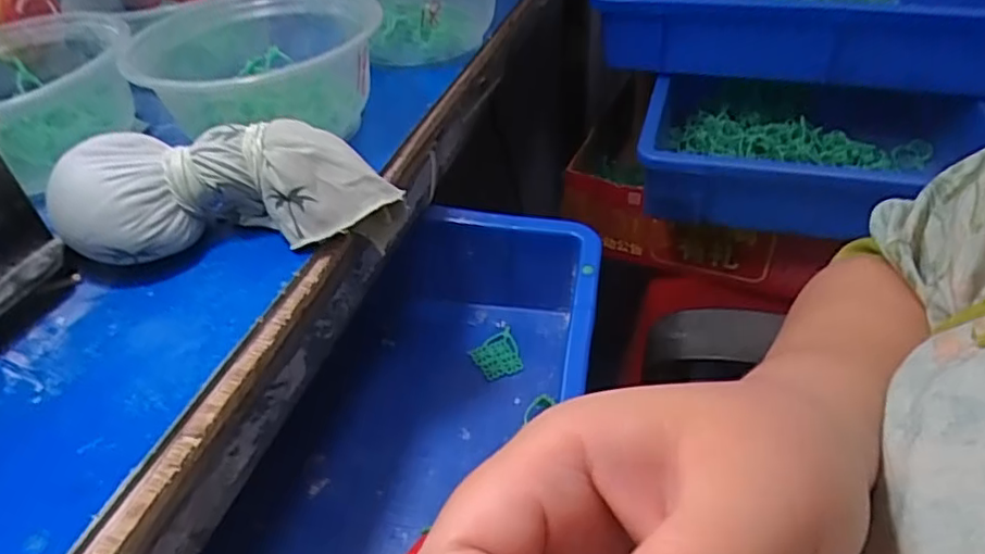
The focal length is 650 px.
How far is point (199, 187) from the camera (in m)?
0.273
